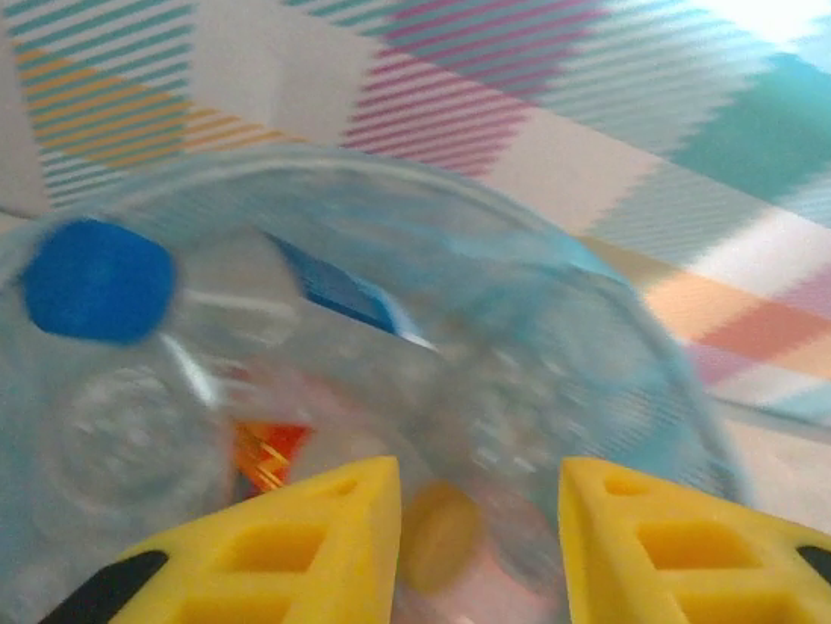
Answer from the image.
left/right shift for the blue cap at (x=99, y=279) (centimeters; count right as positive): -9.3
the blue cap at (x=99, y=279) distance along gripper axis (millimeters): 60
